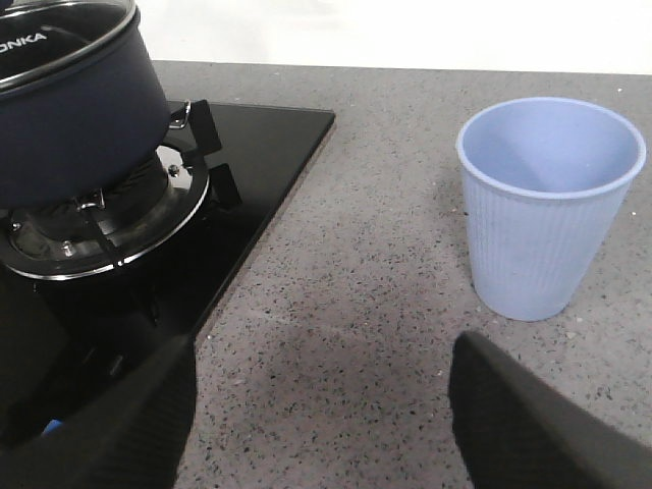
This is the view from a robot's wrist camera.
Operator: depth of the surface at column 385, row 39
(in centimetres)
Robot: Depth: 53.3 cm.
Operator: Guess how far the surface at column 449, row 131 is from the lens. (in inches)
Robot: Around 17.6 in.
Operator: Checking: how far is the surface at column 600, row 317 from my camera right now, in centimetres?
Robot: It's 29.0 cm away.
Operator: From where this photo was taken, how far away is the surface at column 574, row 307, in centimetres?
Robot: Depth: 29.8 cm.
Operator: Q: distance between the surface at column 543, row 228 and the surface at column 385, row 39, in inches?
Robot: Close to 14.5 in.
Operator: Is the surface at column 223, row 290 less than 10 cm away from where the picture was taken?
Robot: nope
